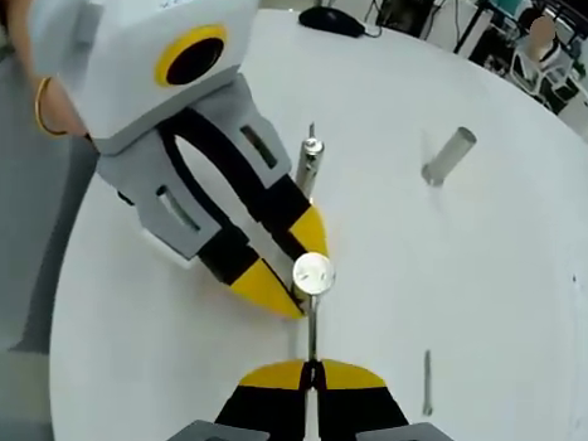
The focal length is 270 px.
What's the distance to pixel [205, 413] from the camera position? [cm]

It's roughly 13.2 centimeters from the lens.

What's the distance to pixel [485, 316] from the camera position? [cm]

It's roughly 17.6 centimeters from the lens.

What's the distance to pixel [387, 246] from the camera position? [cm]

It's roughly 19.6 centimeters from the lens.

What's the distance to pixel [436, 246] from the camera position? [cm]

It's roughly 20.1 centimeters from the lens.

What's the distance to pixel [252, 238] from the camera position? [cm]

It's roughly 18.8 centimeters from the lens.

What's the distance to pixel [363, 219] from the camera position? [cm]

It's roughly 20.4 centimeters from the lens.

